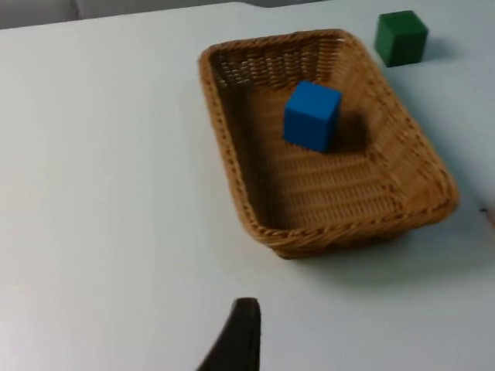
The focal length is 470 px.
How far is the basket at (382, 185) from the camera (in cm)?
49.0
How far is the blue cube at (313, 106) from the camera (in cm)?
51.5
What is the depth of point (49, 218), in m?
0.500
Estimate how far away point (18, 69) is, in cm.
66.2
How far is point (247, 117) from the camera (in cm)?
57.7
